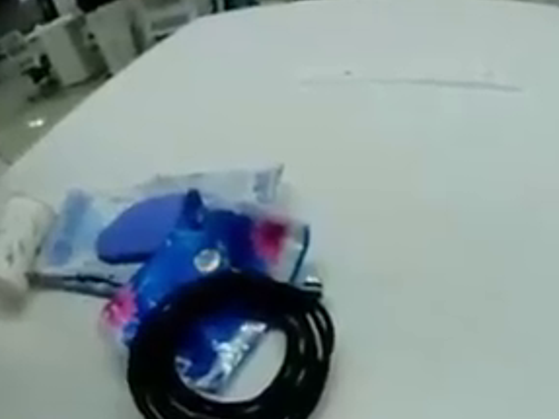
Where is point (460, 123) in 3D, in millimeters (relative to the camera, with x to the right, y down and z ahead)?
(191, -92, 396)

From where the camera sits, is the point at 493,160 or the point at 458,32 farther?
the point at 458,32

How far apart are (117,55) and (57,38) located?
0.79m

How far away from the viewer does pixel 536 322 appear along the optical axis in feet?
0.70

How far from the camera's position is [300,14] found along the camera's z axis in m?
0.89

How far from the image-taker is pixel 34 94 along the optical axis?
383.0 centimetres

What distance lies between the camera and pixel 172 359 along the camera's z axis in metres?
0.22

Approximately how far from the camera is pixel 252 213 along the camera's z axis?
0.933ft

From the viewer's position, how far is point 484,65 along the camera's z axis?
50.8 cm

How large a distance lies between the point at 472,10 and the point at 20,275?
932 mm

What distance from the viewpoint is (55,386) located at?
233 mm

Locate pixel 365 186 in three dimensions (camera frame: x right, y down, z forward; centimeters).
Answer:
(7.2, -2.0, 34.2)

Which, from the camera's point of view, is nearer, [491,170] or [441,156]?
[491,170]

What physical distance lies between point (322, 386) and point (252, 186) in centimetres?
18.7

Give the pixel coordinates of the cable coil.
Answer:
(230, 357)

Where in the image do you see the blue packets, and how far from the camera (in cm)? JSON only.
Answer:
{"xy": [182, 234], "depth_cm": 30.4}

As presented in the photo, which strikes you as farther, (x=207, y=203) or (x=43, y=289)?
(x=43, y=289)

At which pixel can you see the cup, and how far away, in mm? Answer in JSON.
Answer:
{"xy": [10, 244], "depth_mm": 293}

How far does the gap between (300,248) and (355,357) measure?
0.08 m

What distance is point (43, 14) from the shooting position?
4.21m
